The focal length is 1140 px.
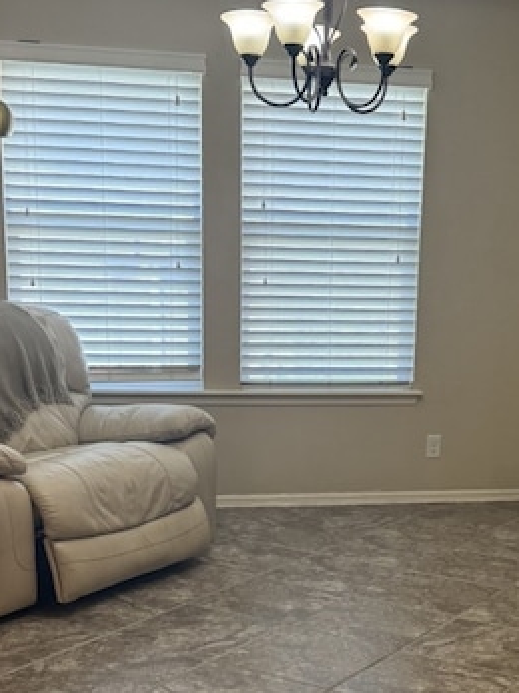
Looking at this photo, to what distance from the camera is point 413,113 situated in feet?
19.0

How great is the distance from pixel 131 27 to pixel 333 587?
2744mm

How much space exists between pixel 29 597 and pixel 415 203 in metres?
2.89

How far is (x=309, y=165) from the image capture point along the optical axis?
5.74 metres

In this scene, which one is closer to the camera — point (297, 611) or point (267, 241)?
point (297, 611)

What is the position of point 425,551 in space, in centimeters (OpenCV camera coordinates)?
(74, 91, 498)

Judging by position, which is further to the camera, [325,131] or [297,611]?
[325,131]

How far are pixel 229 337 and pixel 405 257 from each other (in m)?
0.99

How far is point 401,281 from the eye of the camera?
5.87m

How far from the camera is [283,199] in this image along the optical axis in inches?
226

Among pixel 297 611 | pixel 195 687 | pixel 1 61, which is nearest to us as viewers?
pixel 195 687

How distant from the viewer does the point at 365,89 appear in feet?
18.9

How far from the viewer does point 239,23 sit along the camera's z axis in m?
3.72

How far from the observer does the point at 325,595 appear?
433cm

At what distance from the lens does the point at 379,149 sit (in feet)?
19.0

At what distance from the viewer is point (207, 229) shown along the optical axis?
565 centimetres

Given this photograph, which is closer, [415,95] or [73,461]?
[73,461]

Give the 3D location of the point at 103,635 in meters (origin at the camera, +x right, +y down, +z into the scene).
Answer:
(-0.54, 0.99, 3.87)

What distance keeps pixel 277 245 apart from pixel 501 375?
4.44 ft

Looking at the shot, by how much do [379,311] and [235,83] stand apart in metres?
1.29

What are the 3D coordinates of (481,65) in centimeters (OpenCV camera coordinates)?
(110, -136, 579)

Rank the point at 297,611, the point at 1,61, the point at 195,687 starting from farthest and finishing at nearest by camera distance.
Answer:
the point at 1,61 → the point at 297,611 → the point at 195,687

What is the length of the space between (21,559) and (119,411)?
106 centimetres
